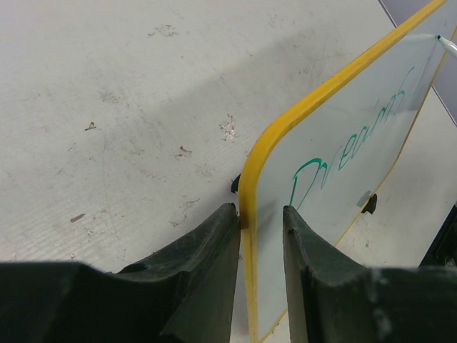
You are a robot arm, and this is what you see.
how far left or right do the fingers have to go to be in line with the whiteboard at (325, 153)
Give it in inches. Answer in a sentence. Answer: The lateral move that lines the hand up with the whiteboard at (325, 153) is 1.5in right.
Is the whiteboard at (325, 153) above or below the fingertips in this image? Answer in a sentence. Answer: In the image, the whiteboard at (325, 153) is above the fingertips.
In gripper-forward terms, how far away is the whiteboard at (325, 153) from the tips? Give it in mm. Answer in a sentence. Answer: The gripper's remaining advance to be level with the whiteboard at (325, 153) is 46mm.
